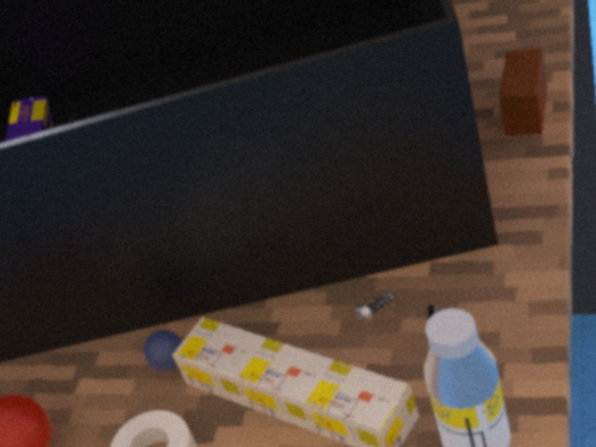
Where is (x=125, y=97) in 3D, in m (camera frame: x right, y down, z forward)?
(-0.197, -0.145, 1.199)

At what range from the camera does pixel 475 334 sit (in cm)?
65.8

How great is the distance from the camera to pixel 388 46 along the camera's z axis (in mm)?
754

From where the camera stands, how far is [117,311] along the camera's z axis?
2.960ft

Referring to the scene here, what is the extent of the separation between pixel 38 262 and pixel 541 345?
15.80 inches

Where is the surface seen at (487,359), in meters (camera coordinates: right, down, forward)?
(0.118, 0.085, 0.675)

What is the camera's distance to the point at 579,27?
4.268 feet

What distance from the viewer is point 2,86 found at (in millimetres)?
1199

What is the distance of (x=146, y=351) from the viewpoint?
0.858 metres

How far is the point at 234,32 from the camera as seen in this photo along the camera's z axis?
3.882 ft

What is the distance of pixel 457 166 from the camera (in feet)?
2.724
